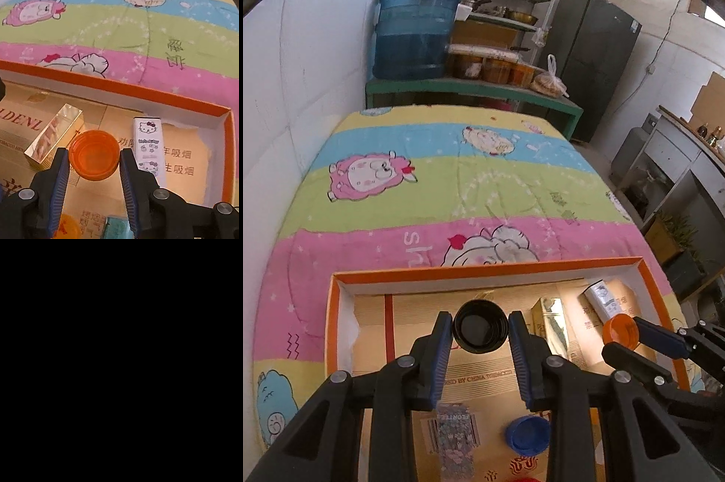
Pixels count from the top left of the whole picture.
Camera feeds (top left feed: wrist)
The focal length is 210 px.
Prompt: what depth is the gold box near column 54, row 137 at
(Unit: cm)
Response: About 15.8 cm.

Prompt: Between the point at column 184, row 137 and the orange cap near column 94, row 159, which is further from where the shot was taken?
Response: The point at column 184, row 137.

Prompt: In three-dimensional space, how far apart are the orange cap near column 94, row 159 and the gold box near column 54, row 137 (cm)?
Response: About 5.0 cm.

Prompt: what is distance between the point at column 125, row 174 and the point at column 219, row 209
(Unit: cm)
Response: About 4.9 cm.

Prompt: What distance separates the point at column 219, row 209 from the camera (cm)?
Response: About 7.2 cm.

